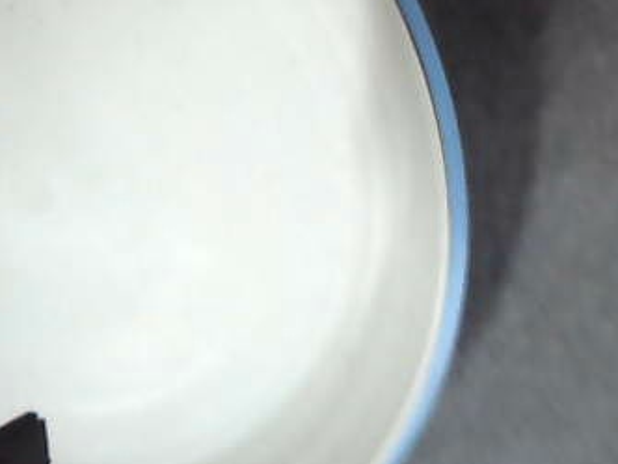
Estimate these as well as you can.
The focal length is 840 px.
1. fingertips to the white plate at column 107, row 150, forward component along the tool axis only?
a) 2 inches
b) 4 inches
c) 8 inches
b
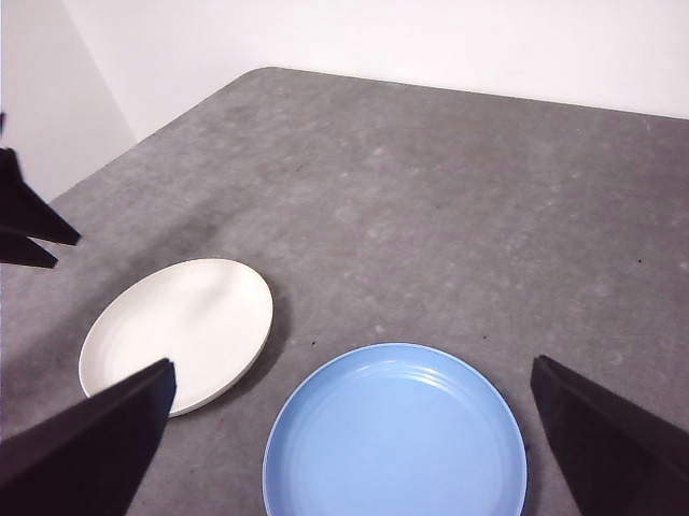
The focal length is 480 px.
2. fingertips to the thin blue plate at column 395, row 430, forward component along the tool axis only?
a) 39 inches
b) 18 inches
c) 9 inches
c
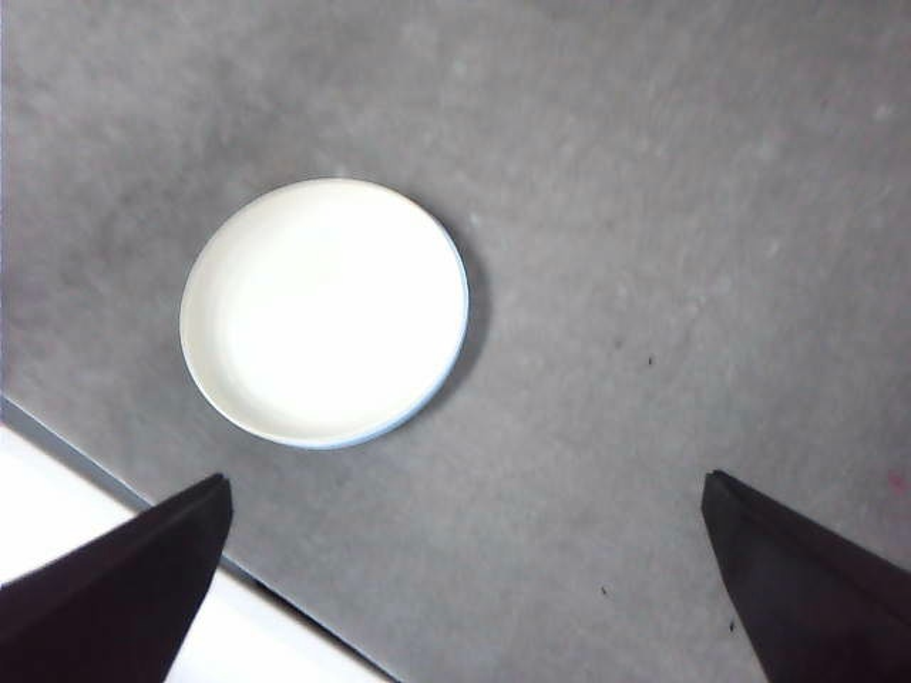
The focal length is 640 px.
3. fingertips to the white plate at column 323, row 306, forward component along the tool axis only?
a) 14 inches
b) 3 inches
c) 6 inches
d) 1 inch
a
